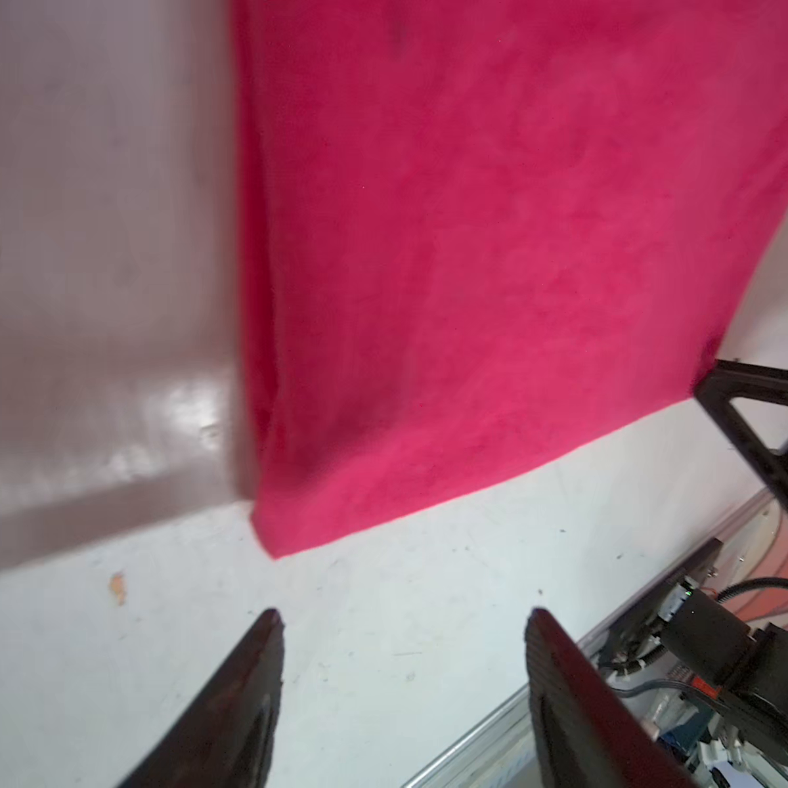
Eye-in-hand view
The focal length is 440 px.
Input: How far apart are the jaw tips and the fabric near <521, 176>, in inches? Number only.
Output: 3.9
